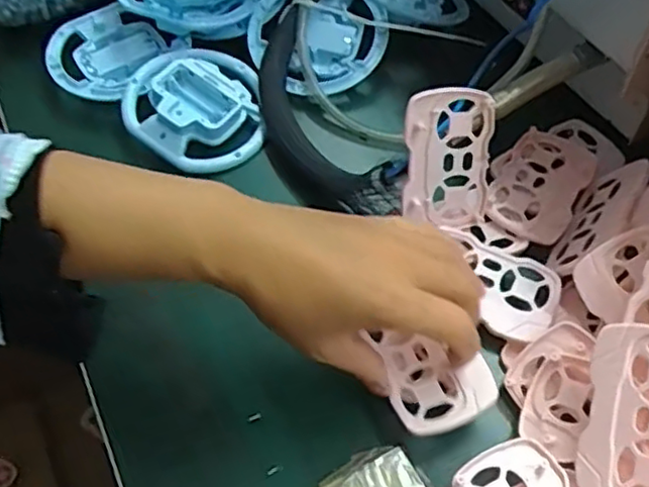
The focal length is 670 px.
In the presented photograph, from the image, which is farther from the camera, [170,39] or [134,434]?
[170,39]

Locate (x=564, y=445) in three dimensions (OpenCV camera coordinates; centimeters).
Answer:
(12.4, 10.4, 33.8)

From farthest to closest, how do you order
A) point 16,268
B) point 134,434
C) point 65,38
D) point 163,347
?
point 65,38
point 163,347
point 134,434
point 16,268

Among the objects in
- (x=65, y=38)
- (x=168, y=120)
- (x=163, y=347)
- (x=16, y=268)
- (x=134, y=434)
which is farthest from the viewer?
(x=65, y=38)

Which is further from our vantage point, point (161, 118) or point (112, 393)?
point (161, 118)

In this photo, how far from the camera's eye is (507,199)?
0.432m

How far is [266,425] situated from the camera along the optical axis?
1.210 feet

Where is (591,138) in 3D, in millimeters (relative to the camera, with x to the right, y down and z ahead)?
(190, -74, 470)

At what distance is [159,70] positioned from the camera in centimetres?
49.0

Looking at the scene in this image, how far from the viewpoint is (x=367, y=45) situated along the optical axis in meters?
0.511

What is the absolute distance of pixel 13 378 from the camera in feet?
3.608

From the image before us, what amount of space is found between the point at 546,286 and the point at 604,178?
0.315 ft

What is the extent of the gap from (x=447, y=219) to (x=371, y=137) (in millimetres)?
101

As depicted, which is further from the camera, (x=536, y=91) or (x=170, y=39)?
(x=170, y=39)

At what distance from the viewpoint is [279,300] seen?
0.996 ft

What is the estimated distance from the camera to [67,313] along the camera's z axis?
0.329 m

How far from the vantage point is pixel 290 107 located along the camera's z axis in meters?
0.508

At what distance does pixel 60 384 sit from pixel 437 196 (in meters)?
0.886

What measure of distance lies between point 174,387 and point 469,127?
23.4cm

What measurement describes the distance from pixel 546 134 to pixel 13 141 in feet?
1.120

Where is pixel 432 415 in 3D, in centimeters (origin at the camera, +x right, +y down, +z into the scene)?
(5.7, 9.0, 34.5)

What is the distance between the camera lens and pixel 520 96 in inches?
16.16

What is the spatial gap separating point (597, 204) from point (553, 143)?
0.199 feet
